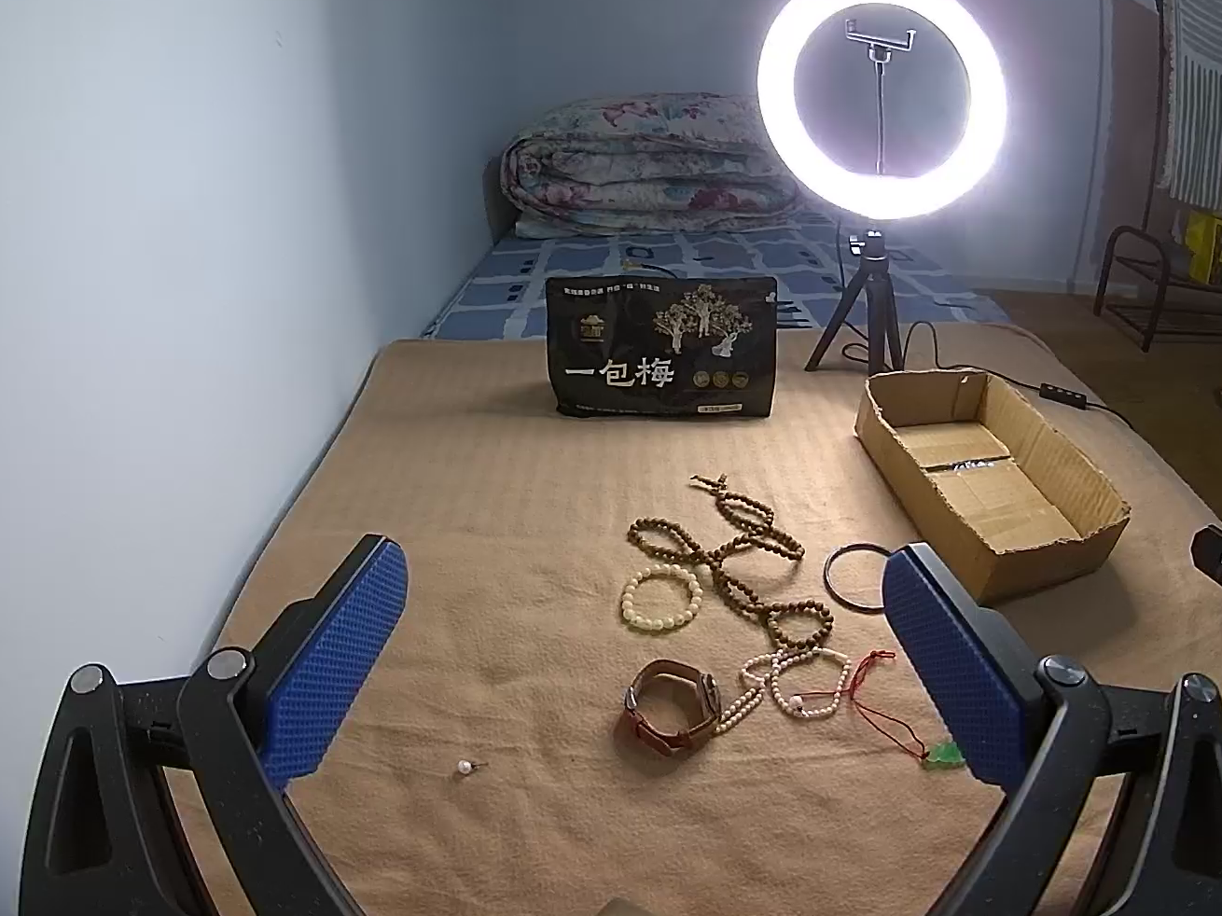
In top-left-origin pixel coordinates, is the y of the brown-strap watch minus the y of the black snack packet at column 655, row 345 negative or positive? positive
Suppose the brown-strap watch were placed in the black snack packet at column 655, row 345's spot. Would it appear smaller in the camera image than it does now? yes
